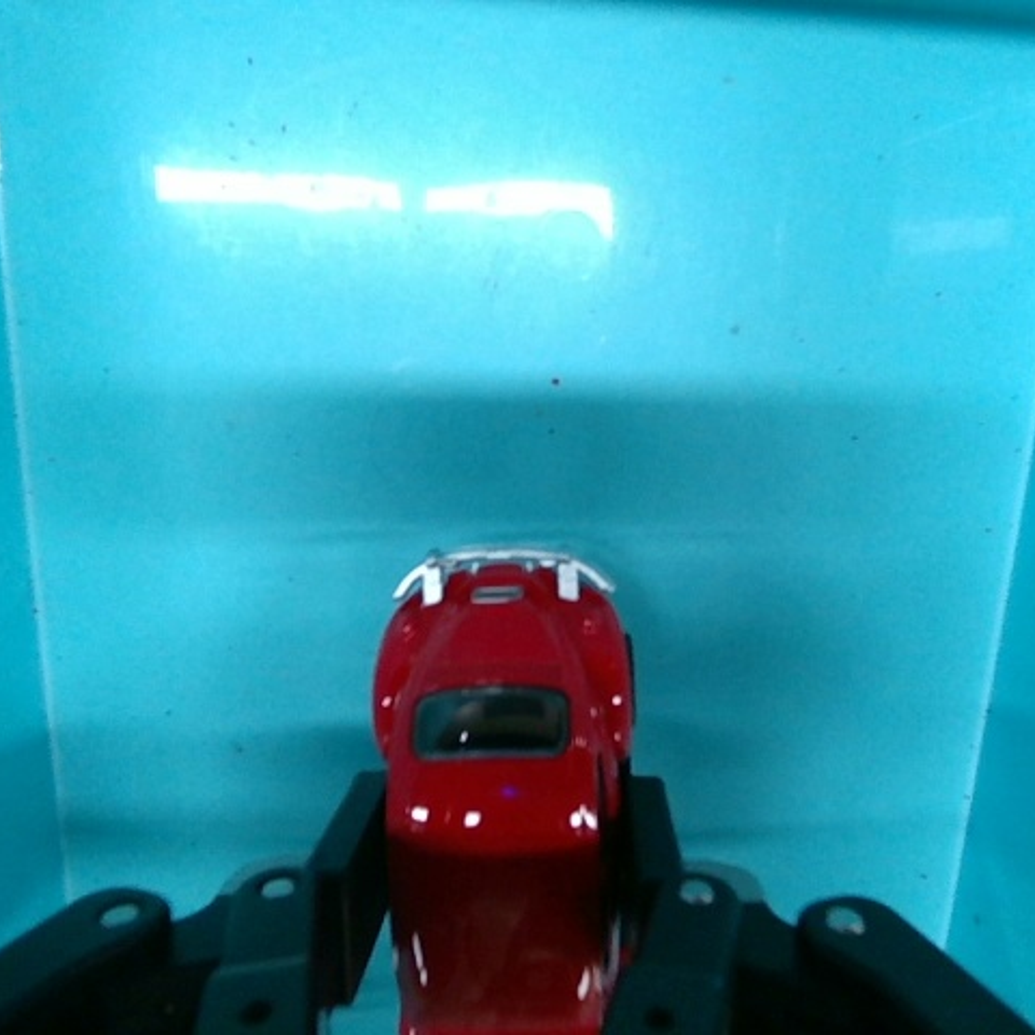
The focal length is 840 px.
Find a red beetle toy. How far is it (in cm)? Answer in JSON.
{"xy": [499, 744], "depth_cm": 13.3}
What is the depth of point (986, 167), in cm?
17.3
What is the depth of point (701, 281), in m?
0.174
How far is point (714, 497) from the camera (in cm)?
18.5
